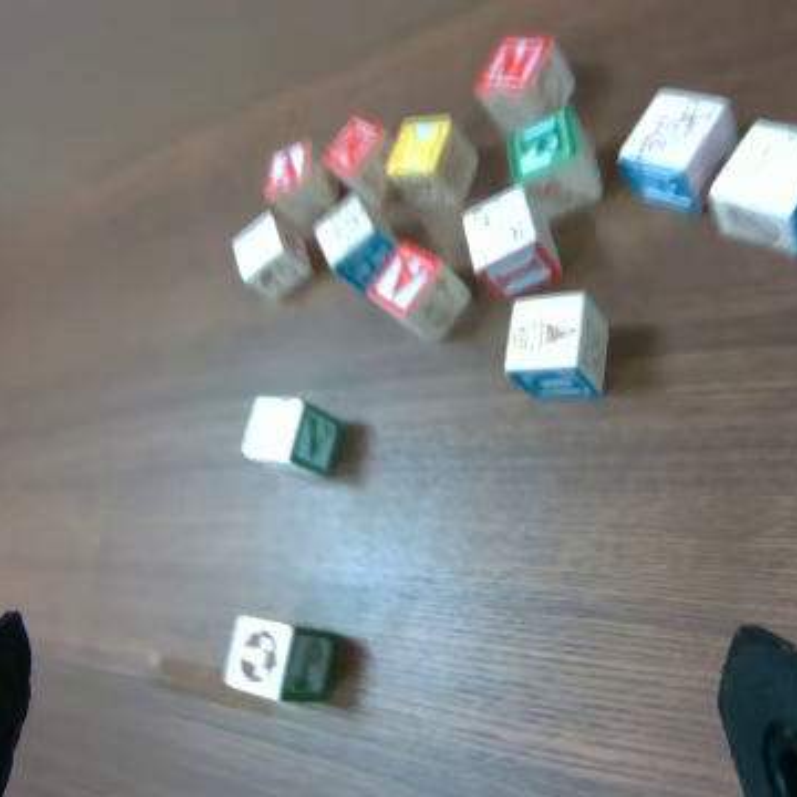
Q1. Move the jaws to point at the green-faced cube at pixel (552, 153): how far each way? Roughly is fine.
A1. 7 centimeters right, then 4 centimeters up.

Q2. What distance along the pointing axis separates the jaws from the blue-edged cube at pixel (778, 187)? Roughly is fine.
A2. Approx. 18 centimeters.

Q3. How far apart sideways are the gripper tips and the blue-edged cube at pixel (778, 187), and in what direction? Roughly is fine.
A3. 14 centimeters right.

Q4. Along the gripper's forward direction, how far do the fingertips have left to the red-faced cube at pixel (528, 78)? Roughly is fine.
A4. Approx. 29 centimeters.

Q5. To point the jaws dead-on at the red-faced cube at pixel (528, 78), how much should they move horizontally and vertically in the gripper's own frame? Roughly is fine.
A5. 7 centimeters right, then 7 centimeters up.

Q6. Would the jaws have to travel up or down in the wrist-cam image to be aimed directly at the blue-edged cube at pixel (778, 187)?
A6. Up.

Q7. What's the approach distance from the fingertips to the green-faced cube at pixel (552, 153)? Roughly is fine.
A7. Approx. 25 centimeters.

